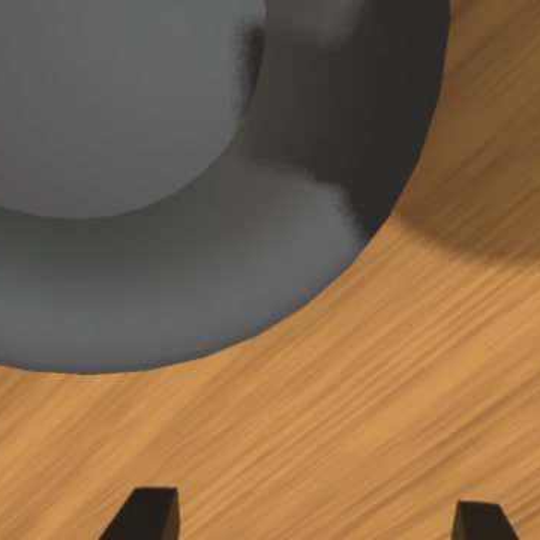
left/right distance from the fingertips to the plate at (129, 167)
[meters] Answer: 0.042 left
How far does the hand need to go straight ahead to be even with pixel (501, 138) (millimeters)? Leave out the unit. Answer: 91
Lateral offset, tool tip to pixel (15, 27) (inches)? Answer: 2.4 left
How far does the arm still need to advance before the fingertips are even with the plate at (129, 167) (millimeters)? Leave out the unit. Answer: 87
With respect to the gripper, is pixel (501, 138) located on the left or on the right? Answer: right
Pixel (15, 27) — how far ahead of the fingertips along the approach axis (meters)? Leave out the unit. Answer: 0.088
